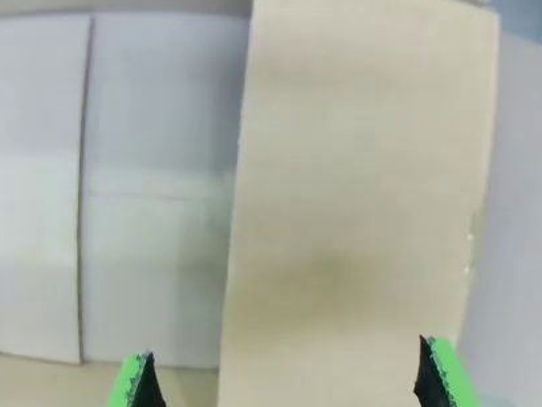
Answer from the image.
Q1. I want to know how far the spot at (183, 235) is from the camera. No need to be exact.
A1. 32 cm.

Q2. depth of the spot at (284, 297)
No need to be exact.
A2. 21 cm.

Q3. I need to know which is nearer the camera, the spot at (419, 163) or the spot at (131, 57).
A3. The spot at (419, 163).

Q4. i need the depth for the spot at (232, 82)
No need to be exact.
A4. 31 cm.

Q5. How far back from the lens is the spot at (276, 109)? No need to be exact.
A5. 19 cm.

Q6. Camera-to-spot at (131, 349) range? No need to be exact.
A6. 33 cm.

